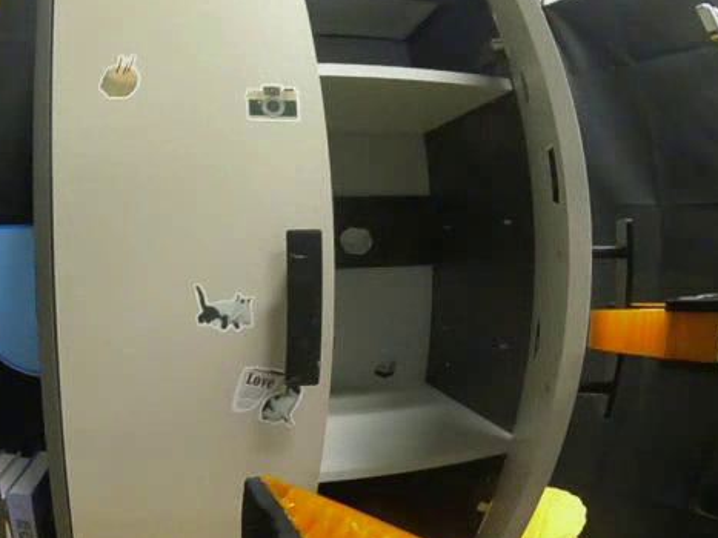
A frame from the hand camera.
**Between the spot at pixel x=408, y=361 and the spot at pixel x=417, y=226, what's the distance? Measure in inches.**
9.5 inches

**So which is further, the spot at pixel x=266, y=189 or the spot at pixel x=22, y=342?**
The spot at pixel x=22, y=342 is further away.

**camera to the spot at pixel x=242, y=322 distance pls
Measure in inches.**
Approximately 16.7 inches.

**Please report the distance between the lens and the spot at pixel x=194, y=401. Measure in inches.**
16.4 inches or so.

**Say which is nearer to the lens: the spot at pixel x=234, y=56 or the spot at pixel x=408, y=361.**
The spot at pixel x=234, y=56 is closest.

**Tell me the distance from the viewpoint to the spot at pixel x=417, y=226. Measure in inches.**
Close to 31.2 inches.

